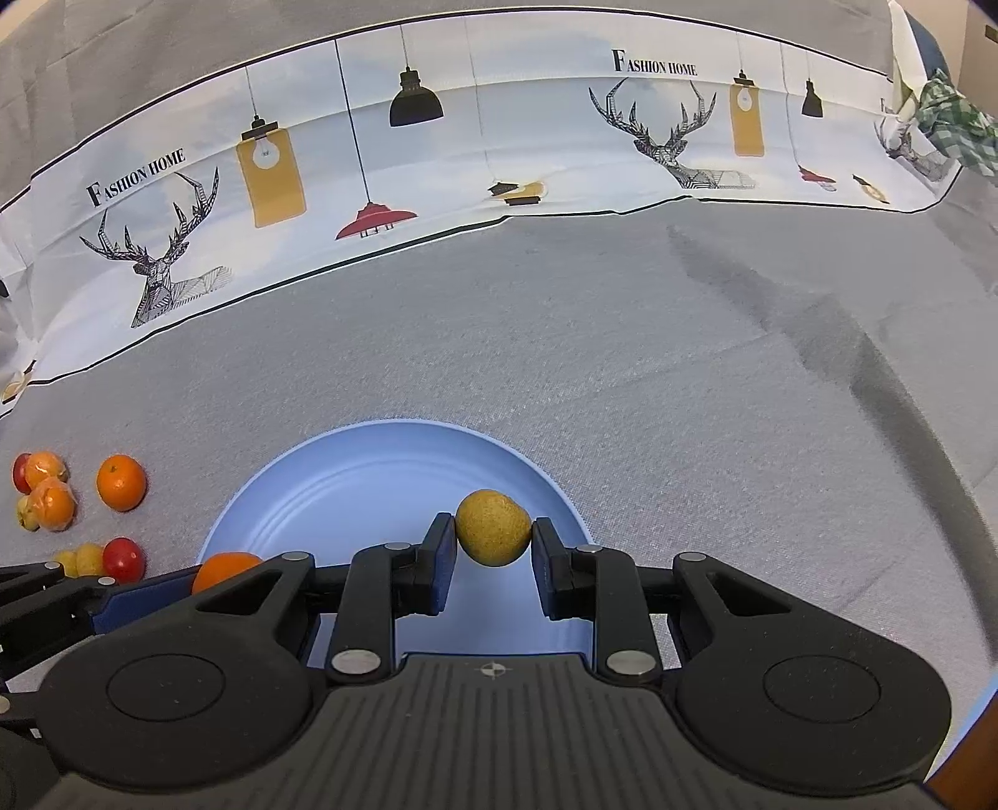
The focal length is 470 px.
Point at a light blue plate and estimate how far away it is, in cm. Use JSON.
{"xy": [355, 488], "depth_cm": 24.5}
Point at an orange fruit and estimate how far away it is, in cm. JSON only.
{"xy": [119, 476], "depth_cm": 23.5}
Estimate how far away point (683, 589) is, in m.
0.083
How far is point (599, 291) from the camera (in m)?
0.342
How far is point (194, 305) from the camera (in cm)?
36.8
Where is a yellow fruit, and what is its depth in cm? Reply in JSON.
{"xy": [493, 524], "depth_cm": 13.7}
